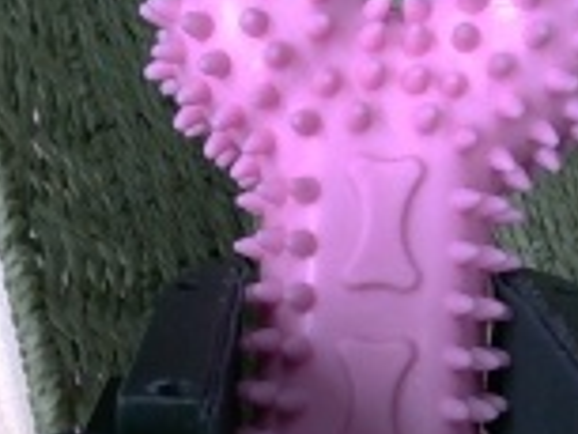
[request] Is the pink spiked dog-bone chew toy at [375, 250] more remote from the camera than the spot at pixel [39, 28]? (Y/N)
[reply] N
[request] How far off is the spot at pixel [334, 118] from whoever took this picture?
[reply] 8.4cm
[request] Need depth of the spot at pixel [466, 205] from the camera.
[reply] 8.0cm
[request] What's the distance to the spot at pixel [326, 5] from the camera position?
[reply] 8.7cm
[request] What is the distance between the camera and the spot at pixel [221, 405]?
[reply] 7.3cm
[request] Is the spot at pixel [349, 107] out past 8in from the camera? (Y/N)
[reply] N
